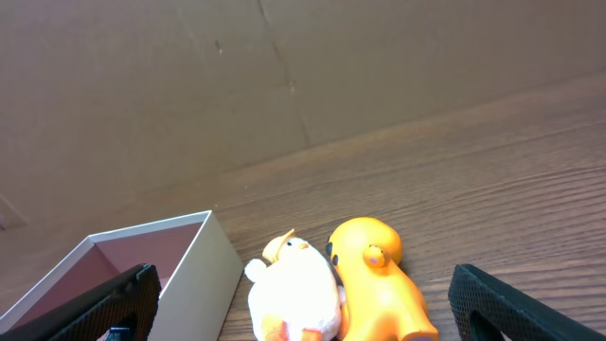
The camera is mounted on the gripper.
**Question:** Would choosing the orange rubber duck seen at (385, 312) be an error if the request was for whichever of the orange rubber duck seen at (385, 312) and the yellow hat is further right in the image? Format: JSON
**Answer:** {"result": "no"}

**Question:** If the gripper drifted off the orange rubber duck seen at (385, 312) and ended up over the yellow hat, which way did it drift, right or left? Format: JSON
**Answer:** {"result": "left"}

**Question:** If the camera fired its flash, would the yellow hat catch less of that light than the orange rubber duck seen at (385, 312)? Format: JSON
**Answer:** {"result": "yes"}

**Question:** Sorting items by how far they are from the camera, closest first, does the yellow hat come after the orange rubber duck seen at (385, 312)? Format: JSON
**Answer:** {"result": "yes"}

